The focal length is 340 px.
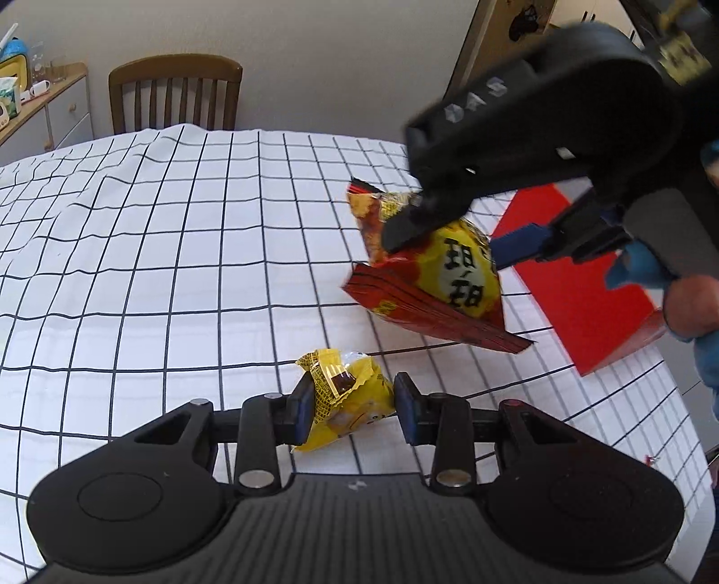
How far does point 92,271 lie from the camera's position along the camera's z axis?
0.720 feet

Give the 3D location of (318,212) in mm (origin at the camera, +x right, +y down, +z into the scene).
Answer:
(-38, -88, 333)

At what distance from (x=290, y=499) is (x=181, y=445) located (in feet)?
0.10

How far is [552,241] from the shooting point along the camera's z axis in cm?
14.3

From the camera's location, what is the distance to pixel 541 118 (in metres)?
0.07

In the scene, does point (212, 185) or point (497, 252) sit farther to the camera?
point (212, 185)

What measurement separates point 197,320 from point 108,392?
0.08 m

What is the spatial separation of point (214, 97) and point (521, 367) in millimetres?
1008

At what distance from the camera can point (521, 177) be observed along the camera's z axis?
98 millimetres

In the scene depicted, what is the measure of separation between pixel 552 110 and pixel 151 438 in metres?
0.14

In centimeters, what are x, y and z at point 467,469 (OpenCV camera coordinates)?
(2.4, 3.6, 6.3)

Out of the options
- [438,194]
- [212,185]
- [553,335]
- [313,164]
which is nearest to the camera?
[438,194]

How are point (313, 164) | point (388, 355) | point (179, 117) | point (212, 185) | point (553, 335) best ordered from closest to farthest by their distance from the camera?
point (388, 355), point (553, 335), point (212, 185), point (313, 164), point (179, 117)

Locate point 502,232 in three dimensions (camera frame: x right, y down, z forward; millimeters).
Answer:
(174, -79, 366)

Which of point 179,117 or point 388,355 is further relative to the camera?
point 179,117

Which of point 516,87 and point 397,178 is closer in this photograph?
point 516,87

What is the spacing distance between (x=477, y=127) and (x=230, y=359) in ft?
0.63

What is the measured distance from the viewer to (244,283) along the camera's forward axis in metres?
0.25

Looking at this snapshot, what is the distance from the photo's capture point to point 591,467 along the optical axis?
0.05 metres

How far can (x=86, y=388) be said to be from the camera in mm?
162

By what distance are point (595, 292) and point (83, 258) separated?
1.516 ft

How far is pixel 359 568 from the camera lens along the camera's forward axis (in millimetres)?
38

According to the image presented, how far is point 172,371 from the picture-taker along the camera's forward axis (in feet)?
0.63
